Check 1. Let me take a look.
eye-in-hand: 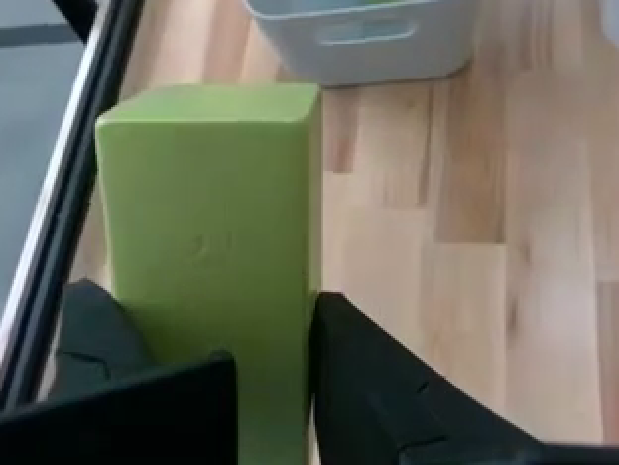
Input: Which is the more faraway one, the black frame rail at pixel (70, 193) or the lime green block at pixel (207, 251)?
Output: black frame rail
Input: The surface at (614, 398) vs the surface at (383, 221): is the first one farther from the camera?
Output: No
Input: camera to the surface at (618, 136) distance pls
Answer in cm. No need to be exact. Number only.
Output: 38
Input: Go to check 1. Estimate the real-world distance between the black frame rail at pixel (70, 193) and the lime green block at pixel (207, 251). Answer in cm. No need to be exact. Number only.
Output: 37
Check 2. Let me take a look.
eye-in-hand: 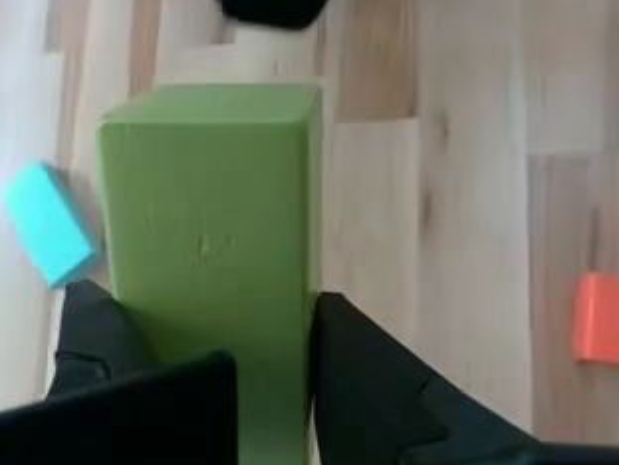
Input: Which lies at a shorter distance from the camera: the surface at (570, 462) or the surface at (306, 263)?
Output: surface at (570, 462)
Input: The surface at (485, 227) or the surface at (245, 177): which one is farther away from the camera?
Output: surface at (485, 227)
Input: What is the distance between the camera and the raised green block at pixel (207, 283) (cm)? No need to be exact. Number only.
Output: 9
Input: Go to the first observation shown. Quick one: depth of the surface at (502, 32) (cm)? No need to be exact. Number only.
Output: 42
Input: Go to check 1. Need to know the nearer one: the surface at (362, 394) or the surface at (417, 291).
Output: surface at (362, 394)
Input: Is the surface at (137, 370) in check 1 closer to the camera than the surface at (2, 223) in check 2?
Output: Yes
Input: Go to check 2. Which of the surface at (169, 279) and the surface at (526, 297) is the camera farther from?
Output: surface at (526, 297)
